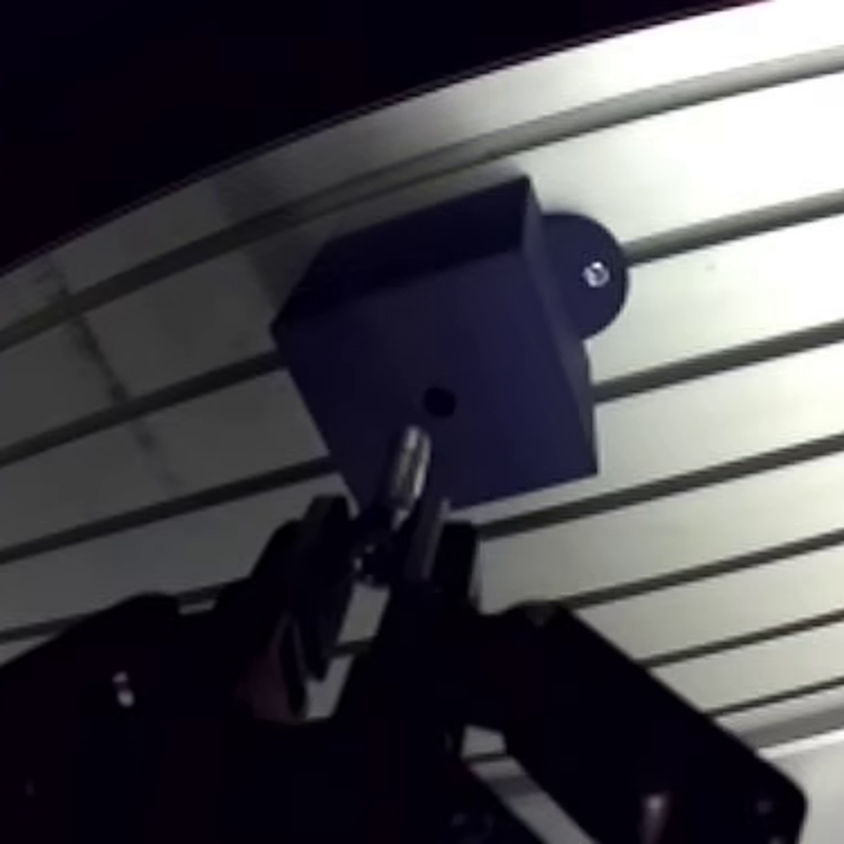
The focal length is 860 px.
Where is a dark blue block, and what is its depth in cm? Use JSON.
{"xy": [425, 333], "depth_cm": 23.0}
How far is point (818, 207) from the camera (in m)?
0.284
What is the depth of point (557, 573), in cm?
37.0
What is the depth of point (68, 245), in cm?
28.5
